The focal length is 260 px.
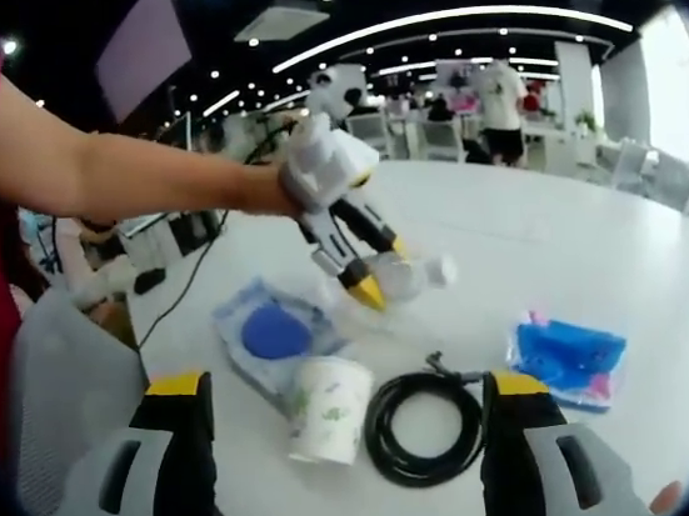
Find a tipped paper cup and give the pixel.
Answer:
(328,410)

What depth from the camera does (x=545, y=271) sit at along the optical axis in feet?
1.068

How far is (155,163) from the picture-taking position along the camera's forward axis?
0.193 metres

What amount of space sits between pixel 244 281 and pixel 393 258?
0.999ft

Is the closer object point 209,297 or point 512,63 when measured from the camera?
point 209,297

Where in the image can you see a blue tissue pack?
(569, 355)

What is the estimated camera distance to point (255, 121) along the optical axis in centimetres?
487.7

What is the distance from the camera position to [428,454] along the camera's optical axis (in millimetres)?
168

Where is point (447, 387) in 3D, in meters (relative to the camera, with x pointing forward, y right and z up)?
(0.211, 0.095, -0.120)

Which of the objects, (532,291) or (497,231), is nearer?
(532,291)

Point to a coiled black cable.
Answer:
[424,417]

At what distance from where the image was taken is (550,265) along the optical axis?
1.097ft

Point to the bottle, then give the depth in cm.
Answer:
[408, 277], 25.7 cm

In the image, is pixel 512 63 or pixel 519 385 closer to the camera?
pixel 519 385

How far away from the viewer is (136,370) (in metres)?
0.283

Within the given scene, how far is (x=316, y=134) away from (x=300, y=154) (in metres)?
0.022

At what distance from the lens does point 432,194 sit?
69.4 centimetres

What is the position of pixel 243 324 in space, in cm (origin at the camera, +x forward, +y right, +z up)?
(34.6, -14.2, -9.3)

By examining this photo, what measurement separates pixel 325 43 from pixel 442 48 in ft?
7.559

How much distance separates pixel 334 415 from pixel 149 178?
25.9 centimetres

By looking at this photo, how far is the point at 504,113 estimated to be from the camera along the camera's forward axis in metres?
1.903
